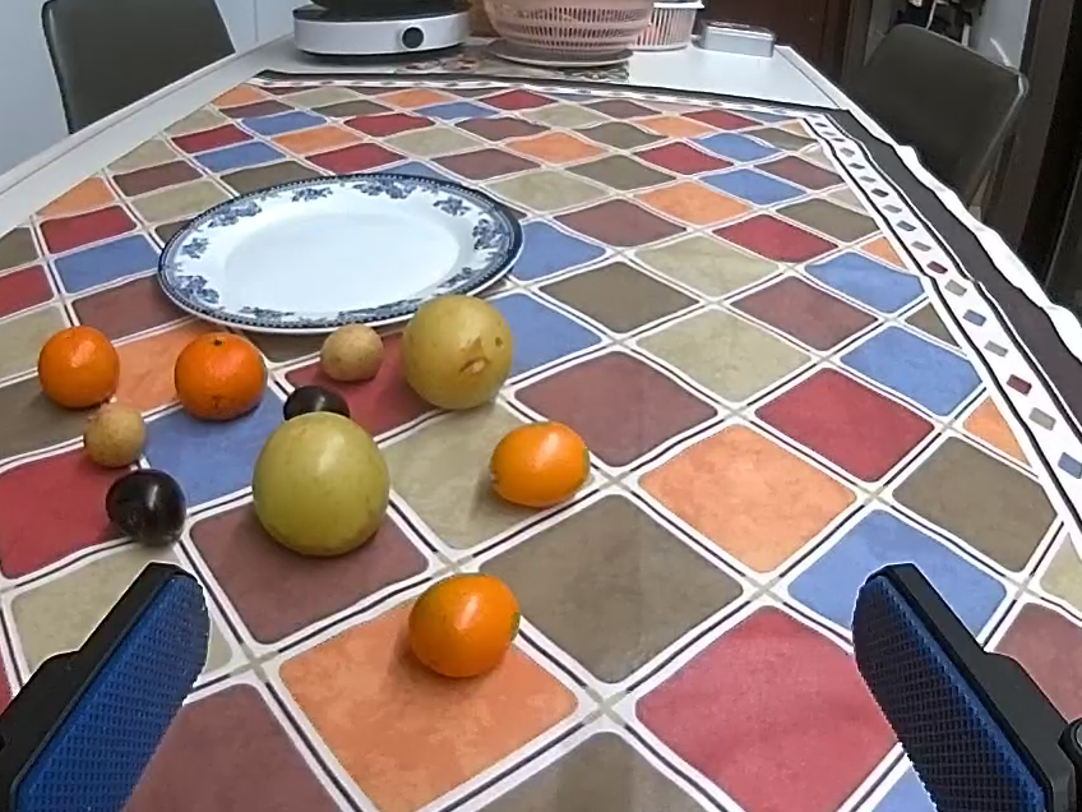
**What's the orange seen at (466, 617)'s width? Use a full sentence.**
The real width of the orange seen at (466, 617) is roughly 32 mm.

**I'd like to know which is nearer the camera: the small tan round fruit seen at (352, 351) or the green fruit seen at (317, 484). Use a full sentence.**
When the small tan round fruit seen at (352, 351) and the green fruit seen at (317, 484) are compared by distance to the camera, the closer is the green fruit.

**How far away from the viewer does the orange seen at (466, 617) sit? Use a full sentence.**
Seen from the camera, the orange seen at (466, 617) lies at a depth of 214 mm.

